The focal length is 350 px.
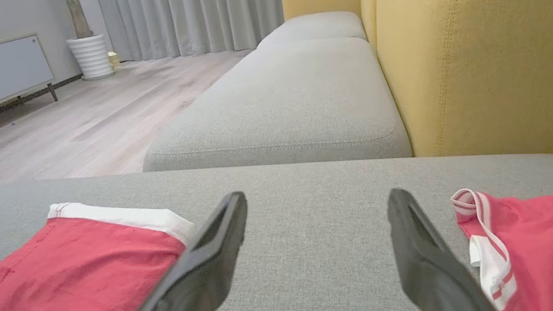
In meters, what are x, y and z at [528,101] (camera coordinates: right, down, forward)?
(0.388, -0.085, 0.506)

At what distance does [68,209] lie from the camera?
35.7cm

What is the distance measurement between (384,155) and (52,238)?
0.525m

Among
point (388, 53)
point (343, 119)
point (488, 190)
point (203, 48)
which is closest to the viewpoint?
point (488, 190)

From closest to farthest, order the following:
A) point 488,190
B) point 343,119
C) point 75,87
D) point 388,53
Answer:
1. point 488,190
2. point 343,119
3. point 388,53
4. point 75,87

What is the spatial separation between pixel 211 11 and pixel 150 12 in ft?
2.195

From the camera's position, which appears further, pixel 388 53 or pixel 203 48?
pixel 203 48

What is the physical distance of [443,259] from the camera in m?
0.075

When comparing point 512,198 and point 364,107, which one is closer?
point 512,198

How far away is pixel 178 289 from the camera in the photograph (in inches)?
3.02

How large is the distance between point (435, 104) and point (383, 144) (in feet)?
0.399

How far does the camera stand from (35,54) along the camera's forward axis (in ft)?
8.793

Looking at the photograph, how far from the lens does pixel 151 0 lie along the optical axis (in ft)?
12.771

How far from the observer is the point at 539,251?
238 mm

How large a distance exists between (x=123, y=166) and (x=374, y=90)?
114.7 cm

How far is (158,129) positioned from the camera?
6.289 feet

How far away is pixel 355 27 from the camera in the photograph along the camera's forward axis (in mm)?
1959

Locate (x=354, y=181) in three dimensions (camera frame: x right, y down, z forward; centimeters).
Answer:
(9.8, 3.3, 43.4)

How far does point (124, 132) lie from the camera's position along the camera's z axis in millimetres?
1974

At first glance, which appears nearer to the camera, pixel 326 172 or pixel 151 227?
pixel 151 227

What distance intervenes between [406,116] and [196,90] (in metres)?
2.061

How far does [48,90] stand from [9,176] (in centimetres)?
164.7

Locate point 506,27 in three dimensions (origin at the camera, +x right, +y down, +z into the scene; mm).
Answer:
(326, -183, 472)
